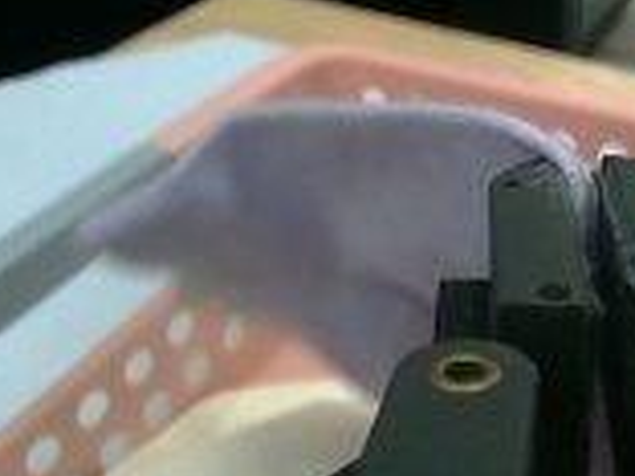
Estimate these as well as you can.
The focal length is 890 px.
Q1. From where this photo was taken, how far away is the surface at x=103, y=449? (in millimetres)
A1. approx. 231 mm

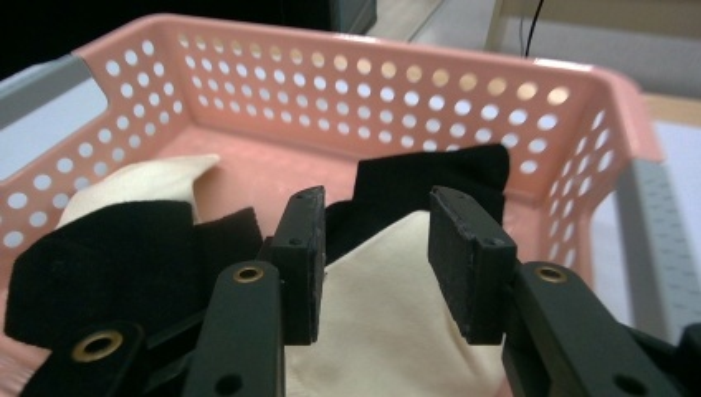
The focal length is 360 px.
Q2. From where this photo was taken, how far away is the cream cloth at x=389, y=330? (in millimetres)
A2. approx. 137 mm

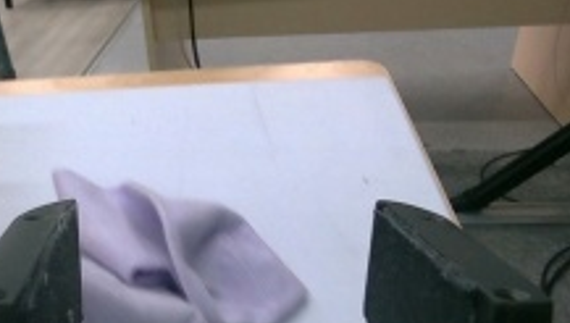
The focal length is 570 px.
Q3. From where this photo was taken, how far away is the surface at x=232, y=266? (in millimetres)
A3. approx. 218 mm

